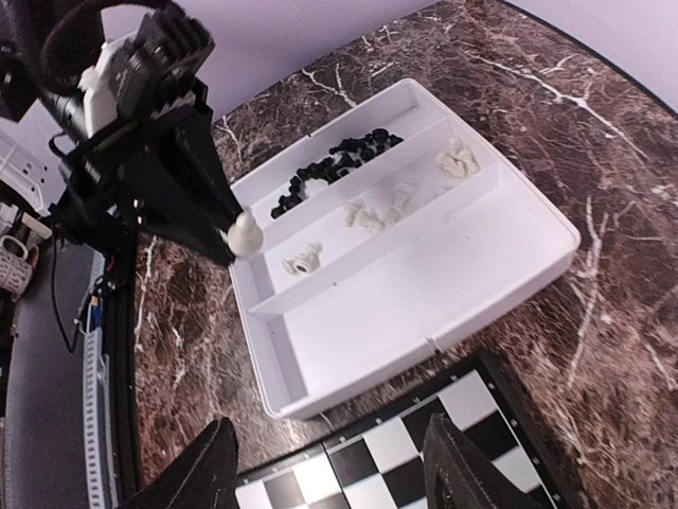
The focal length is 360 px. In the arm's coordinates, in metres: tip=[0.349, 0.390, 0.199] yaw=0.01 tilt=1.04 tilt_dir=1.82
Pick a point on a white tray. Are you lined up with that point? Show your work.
White tray: at (396, 294)
Going straight down, the gripper lands at: (424, 444)
Error right in the picture: about -0.014 m
Error up in the picture: about 0.126 m
Picture right, in the arm's axes = (cos(yaw), sin(yaw)) = (cos(0.01), sin(0.01)) = (1.000, 0.010)
Picture up, in the arm's axes = (-sin(yaw), cos(yaw)) = (-0.010, 1.000)
Move = error right * picture right + error up * picture up = -0.014 * (1.000, 0.010) + 0.126 * (-0.010, 1.000) = (-0.015, 0.126) m
New position = tip + move = (0.349, 0.390) + (-0.015, 0.126) = (0.334, 0.516) m
Distance to move = sqrt((-0.015)^2 + 0.126^2) = 0.127 m
Lined up (within 0.02 m)? 0.127 >= 0.02, so no
